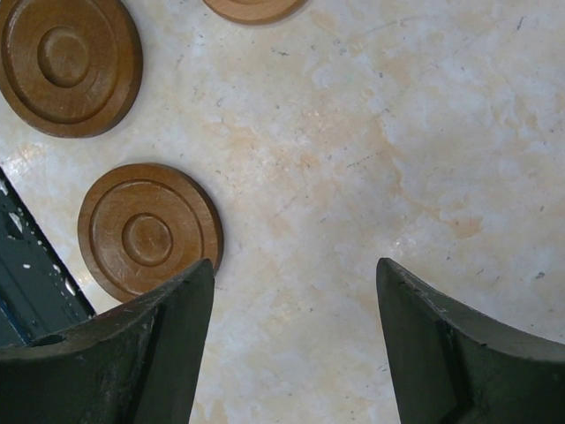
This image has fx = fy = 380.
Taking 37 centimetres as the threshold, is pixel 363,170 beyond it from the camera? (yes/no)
no

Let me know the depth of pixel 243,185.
26.8 centimetres

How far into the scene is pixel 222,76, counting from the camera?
25.8 centimetres

